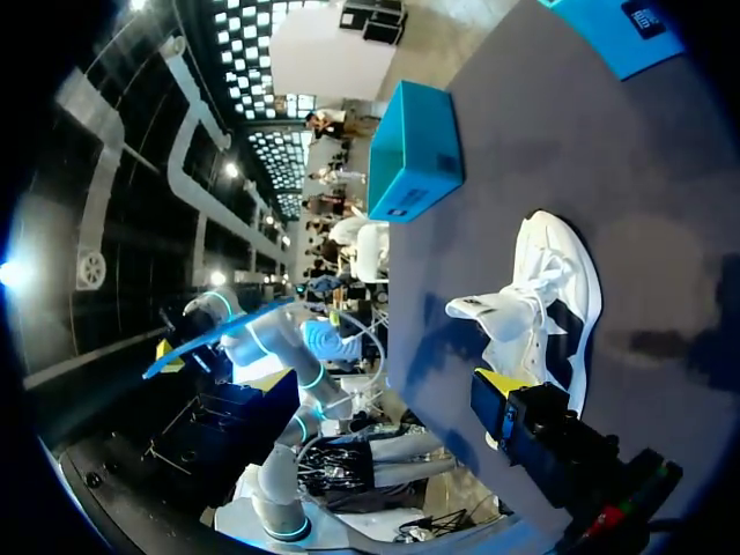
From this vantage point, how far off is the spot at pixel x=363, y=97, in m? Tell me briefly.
The spot at pixel x=363, y=97 sits about 4.5 metres away.

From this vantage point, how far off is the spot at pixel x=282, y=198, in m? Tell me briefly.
The spot at pixel x=282, y=198 sits about 6.8 metres away.

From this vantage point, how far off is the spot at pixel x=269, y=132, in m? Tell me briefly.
The spot at pixel x=269, y=132 sits about 5.4 metres away.

